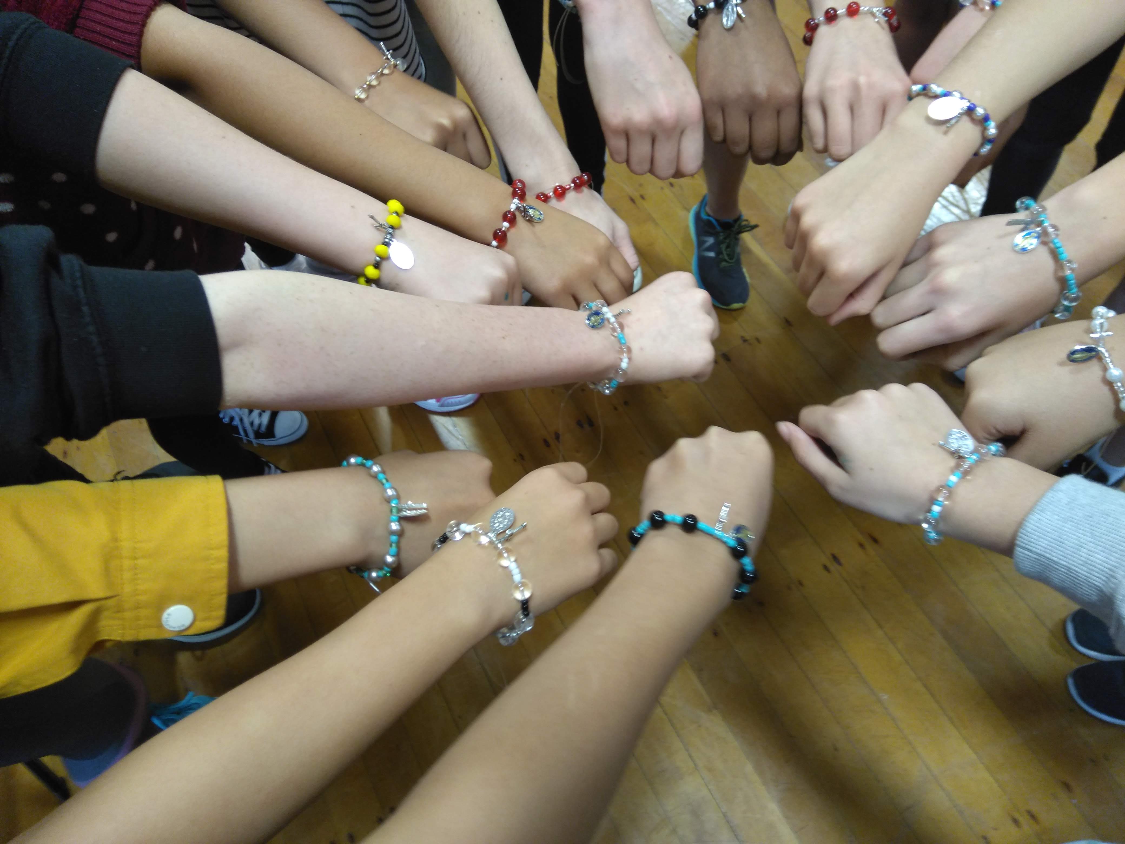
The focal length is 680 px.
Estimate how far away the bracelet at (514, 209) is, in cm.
47.5
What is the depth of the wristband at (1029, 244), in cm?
39.0
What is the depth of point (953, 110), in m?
0.435
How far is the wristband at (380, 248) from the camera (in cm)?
41.5
